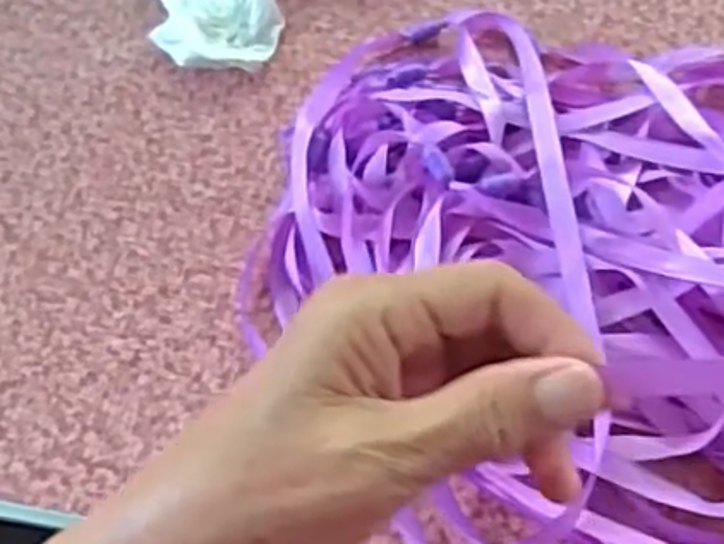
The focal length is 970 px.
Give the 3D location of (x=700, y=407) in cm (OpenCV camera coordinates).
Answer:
(12.7, 5.0, 36.2)

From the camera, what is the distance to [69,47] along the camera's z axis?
46.7 centimetres

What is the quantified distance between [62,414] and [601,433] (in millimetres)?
208

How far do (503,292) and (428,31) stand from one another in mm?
218

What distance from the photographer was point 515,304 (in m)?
0.27

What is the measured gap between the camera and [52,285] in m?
0.42

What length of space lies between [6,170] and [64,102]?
41mm

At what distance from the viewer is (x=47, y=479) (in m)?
0.39

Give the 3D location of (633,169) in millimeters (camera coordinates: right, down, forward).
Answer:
(115, -43, 398)

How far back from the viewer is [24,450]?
1.304 feet

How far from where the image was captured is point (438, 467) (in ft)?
0.83

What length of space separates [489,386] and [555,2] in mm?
262

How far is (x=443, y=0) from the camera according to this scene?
0.46 metres

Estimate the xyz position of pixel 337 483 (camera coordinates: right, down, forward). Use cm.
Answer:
(-0.5, 5.1, 25.0)

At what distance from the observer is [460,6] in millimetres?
460

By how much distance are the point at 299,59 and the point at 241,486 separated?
25.3 cm

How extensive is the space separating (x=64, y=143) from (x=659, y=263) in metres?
0.27

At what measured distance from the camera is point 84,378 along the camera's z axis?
1.332ft
